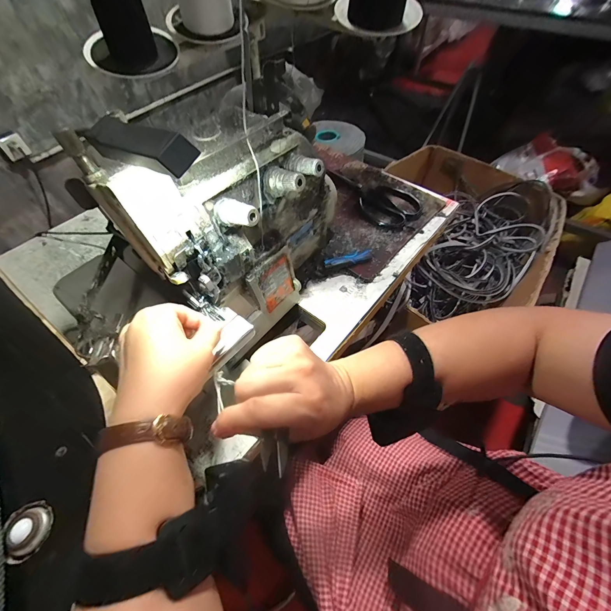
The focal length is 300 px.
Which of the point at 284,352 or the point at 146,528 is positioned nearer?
the point at 146,528

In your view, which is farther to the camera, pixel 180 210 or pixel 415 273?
pixel 415 273

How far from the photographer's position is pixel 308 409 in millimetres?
208

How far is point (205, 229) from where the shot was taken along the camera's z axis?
11.20 inches

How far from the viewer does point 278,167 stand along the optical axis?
31.2cm

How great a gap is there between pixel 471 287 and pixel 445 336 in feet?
1.898

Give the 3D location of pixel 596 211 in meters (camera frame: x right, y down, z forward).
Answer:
(1.240, -0.401, 1.288)

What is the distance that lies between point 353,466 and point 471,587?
0.218 meters

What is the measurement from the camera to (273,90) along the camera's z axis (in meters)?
0.366

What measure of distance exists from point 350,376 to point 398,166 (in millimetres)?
918

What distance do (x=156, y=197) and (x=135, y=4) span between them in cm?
33.9

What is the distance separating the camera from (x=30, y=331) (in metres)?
0.301

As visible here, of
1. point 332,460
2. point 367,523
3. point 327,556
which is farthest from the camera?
point 332,460

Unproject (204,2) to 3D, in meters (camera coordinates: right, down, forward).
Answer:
(-0.143, -0.431, 0.429)

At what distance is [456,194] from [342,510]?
0.926 meters

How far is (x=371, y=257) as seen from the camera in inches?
19.37

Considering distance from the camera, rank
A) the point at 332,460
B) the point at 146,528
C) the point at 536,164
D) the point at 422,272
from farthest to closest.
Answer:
the point at 536,164
the point at 422,272
the point at 332,460
the point at 146,528

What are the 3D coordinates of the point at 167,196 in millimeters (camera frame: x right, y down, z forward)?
(-113, -89, 247)

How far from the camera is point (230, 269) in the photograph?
1.045ft

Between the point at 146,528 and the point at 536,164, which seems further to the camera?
the point at 536,164

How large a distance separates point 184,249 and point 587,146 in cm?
191.6

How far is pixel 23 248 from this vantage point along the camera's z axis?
0.512m

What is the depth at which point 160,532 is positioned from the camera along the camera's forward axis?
0.547 ft
